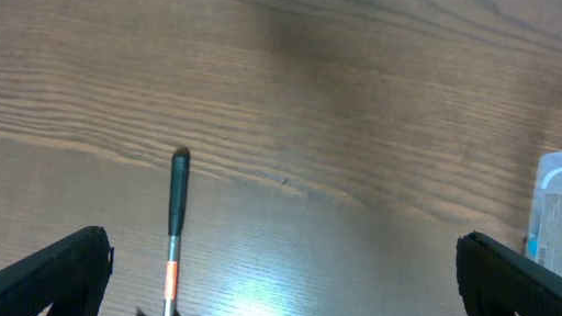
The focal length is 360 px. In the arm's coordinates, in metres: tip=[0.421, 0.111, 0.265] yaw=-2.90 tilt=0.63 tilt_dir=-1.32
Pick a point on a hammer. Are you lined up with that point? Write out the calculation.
Hammer: at (178, 201)
Going straight down, the gripper lands at: (285, 201)
Offset right in the image ≈ -0.108 m
Offset up in the image ≈ 0.000 m
Image right, in the arm's axes = (cos(yaw), sin(yaw)) = (cos(-2.90), sin(-2.90)) = (-0.971, -0.239)
Image up, in the arm's axes = (-sin(yaw), cos(yaw)) = (0.239, -0.971)
Move = offset right · image right + offset up · image up = -0.108 · (-0.971, -0.239) + 0.000 · (0.239, -0.971) = (0.105, 0.026) m
Goal = tip + move = (0.421, 0.111) + (0.105, 0.026) = (0.526, 0.137) m
Distance to move = √(0.105² + 0.026²) = 0.108 m
Lined up (within 0.02 m)? 0.108 ≥ 0.02, so no
